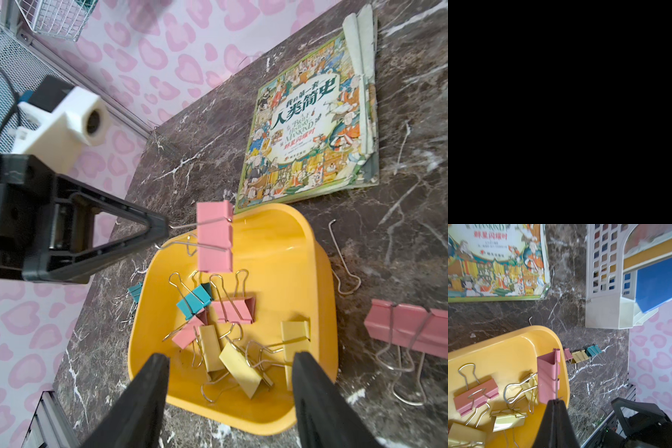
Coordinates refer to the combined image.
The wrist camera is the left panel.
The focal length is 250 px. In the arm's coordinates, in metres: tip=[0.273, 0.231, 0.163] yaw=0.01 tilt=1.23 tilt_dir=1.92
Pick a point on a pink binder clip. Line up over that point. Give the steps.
Pink binder clip: pixel (214, 237)
Going straight down, the gripper lands at: (368, 393)
Gap right in the image ≈ -0.046 m
Gap up in the image ≈ 0.093 m
Image right, in the arm's axes = (cos(yaw), sin(yaw)) = (cos(0.01), sin(0.01)) = (1.000, 0.010)
Image up, in the arm's axes = (-sin(yaw), cos(yaw)) = (-0.010, 1.000)
Move = gap right × image right + gap up × image up = -0.046 × (1.000, 0.010) + 0.093 × (-0.010, 1.000) = (-0.047, 0.093) m
Target = tip + move = (0.273, 0.231) + (-0.047, 0.093) = (0.226, 0.324) m
Distance to move = √((-0.047)² + 0.093²) = 0.104 m
Lined up before moving (within 0.02 m)? 0.104 ≥ 0.02, so no
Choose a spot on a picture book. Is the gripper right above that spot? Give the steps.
Picture book: pixel (308, 128)
Going straight down, the gripper lands at: (368, 393)
Gap right in the image ≈ 0.017 m, ignoring height (the point only appears left of the landing spot because of the viewpoint)
Gap up in the image ≈ 0.266 m
Image right, in the arm's axes = (cos(yaw), sin(yaw)) = (cos(0.01), sin(0.01)) = (1.000, 0.010)
Image up, in the arm's axes = (-sin(yaw), cos(yaw)) = (-0.010, 1.000)
Move = gap right × image right + gap up × image up = 0.017 × (1.000, 0.010) + 0.266 × (-0.010, 1.000) = (0.014, 0.266) m
Target = tip + move = (0.273, 0.231) + (0.014, 0.266) = (0.287, 0.497) m
Distance to move = √(0.014² + 0.266²) = 0.266 m
Lined up (within 0.02 m)? 0.266 ≥ 0.02, so no
